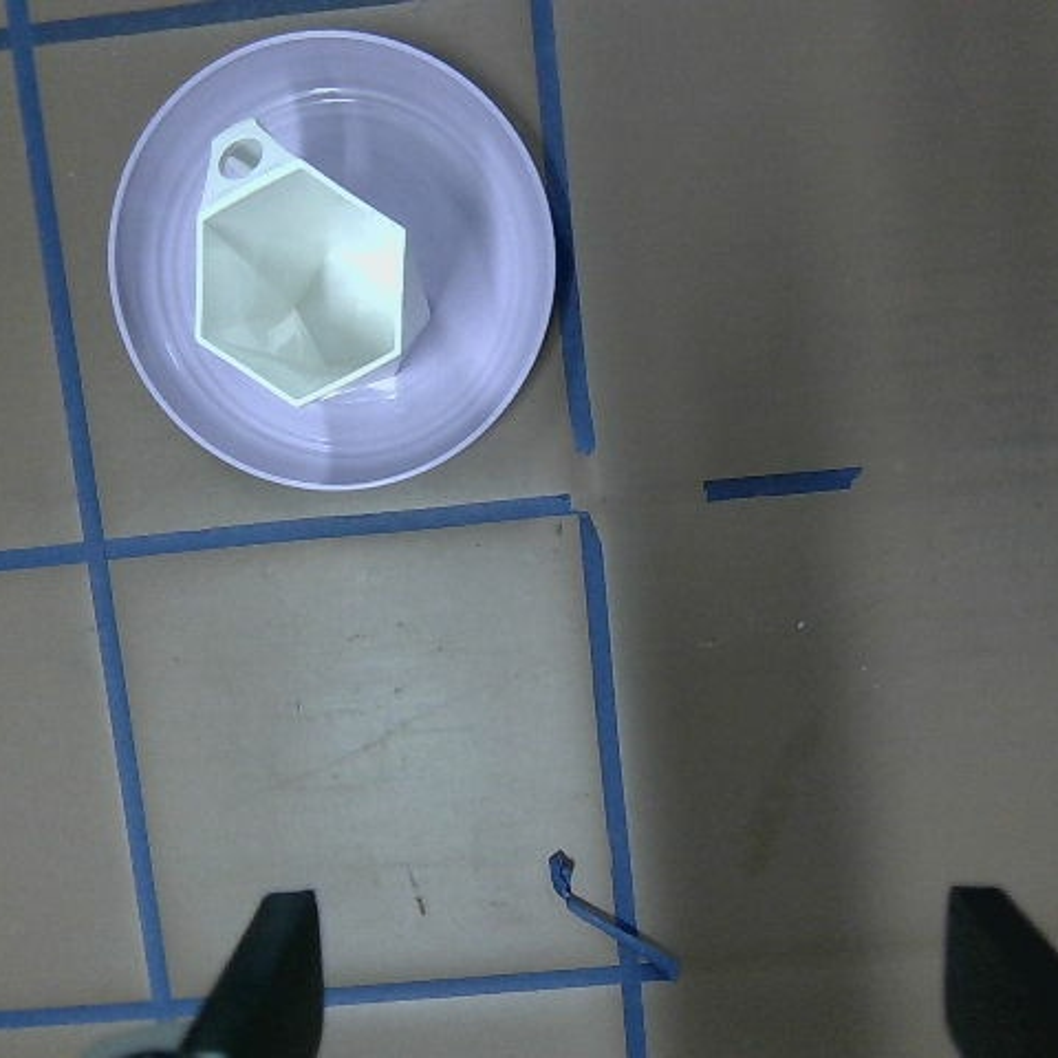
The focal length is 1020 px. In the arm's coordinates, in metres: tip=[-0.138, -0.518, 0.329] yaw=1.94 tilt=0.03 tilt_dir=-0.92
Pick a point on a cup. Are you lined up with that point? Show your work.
Cup: pixel (300, 289)
Where the gripper would land: (607, 572)
Error right in the image ≈ -0.139 m
Error up in the image ≈ 0.133 m
Image right, in the arm's axes = (cos(yaw), sin(yaw)) = (cos(1.94), sin(1.94)) = (-0.361, 0.933)
Image up, in the arm's axes = (-sin(yaw), cos(yaw)) = (-0.933, -0.361)
Move = error right × image right + error up × image up = -0.139 × (-0.361, 0.933) + 0.133 × (-0.933, -0.361) = (-0.074, -0.178) m
Goal = tip + move = (-0.138, -0.518) + (-0.074, -0.178) = (-0.212, -0.696) m
Distance to move = √((-0.074)² + (-0.178)²) = 0.193 m
Lined up (within 0.02 m)? 0.193 ≥ 0.02, so no
